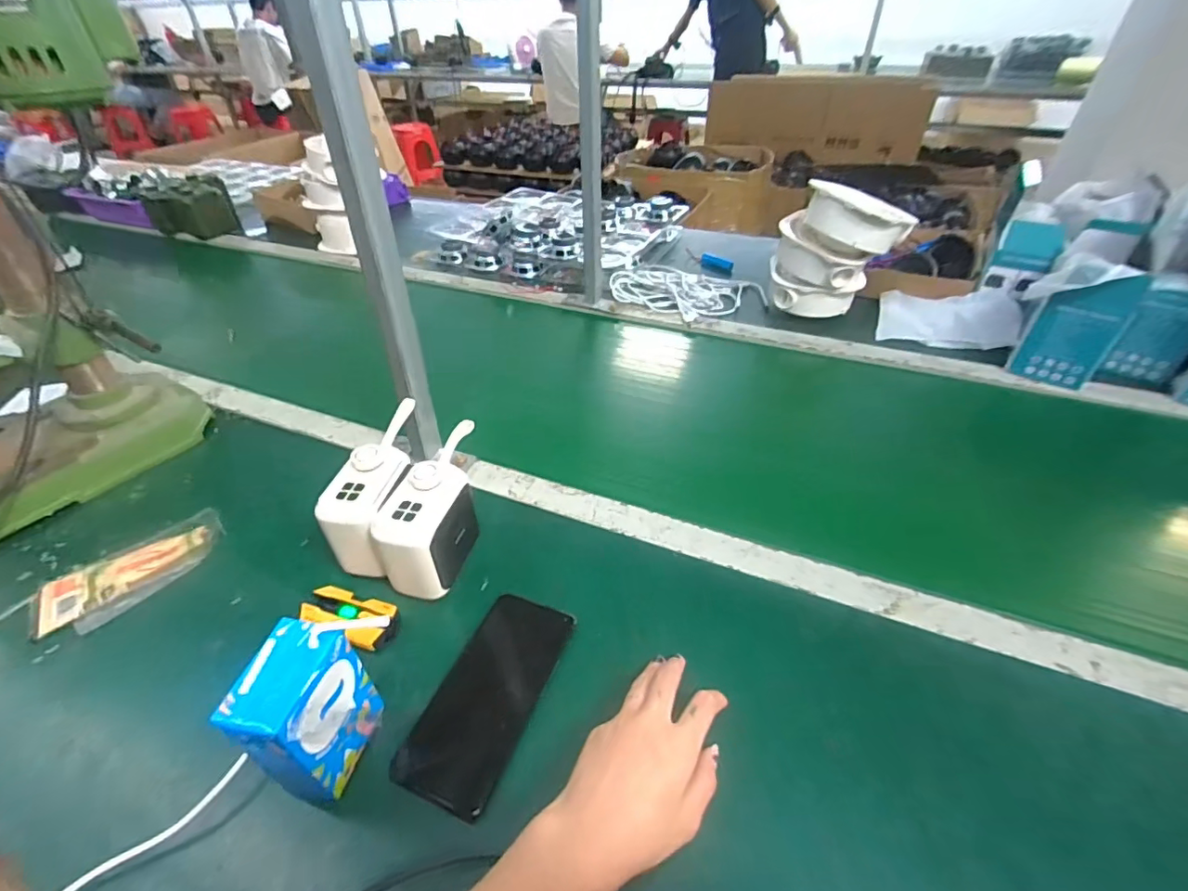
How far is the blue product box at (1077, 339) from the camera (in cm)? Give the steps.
Edge pixels: (1144, 274), (1068, 389)
Physical size parallel to the image plane ≈ 16.9 cm
Apparent size = sqrt((1144 - 1068)^2 + (389 - 274)^2) = 138 px
Focal length ≈ 530 px
Distance = focal length * physical size / apparent size = 530 * 16.9 / 138 = 64.9 cm
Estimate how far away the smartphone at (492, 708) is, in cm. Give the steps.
Edge pixels: (532, 601), (428, 801)
Physical size parallel to the image plane ≈ 16.8 cm
Apparent size = sqrt((532 - 428)^2 + (801 - 601)^2) = 225 px
Distance = focal length * physical size / apparent size = 530 * 16.8 / 225 = 39.6 cm
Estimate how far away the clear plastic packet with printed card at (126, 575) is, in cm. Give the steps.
Edge pixels: (32, 623), (219, 534)
Physical size parallel to the image plane ≈ 18.9 cm
Apparent size = sqrt((219 - 32)^2 + (623 - 534)^2) = 207 px
Distance = focal length * physical size / apparent size = 530 * 18.9 / 207 = 48.4 cm
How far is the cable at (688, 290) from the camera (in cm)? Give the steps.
Edge pixels: (609, 276), (767, 305)
Physical size parallel to the image plane ≈ 27.7 cm
Apparent size = sqrt((767 - 609)^2 + (305 - 276)^2) = 161 px
Distance = focal length * physical size / apparent size = 530 * 27.7 / 161 = 91.2 cm
